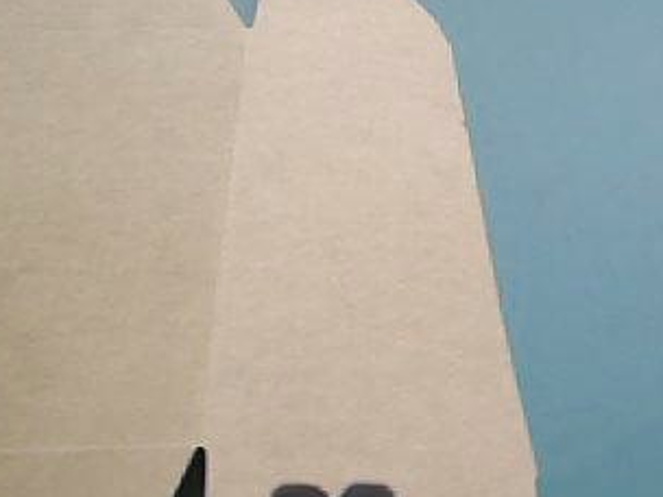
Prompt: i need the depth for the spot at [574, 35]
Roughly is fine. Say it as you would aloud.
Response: Twenty-two inches.

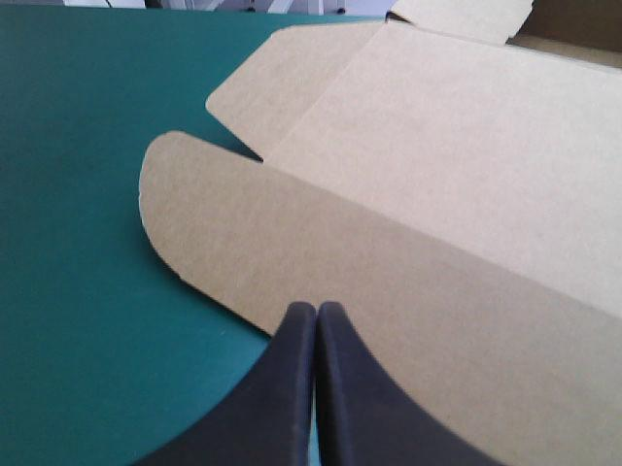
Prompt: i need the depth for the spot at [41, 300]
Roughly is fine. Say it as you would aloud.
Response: Thirteen inches.

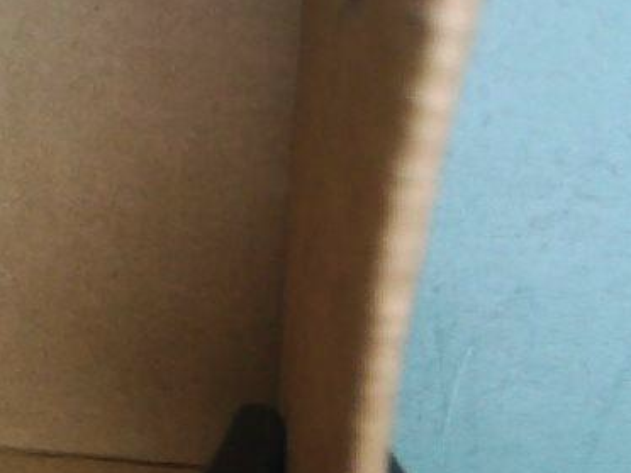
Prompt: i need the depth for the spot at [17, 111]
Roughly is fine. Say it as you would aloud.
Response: Seven inches.

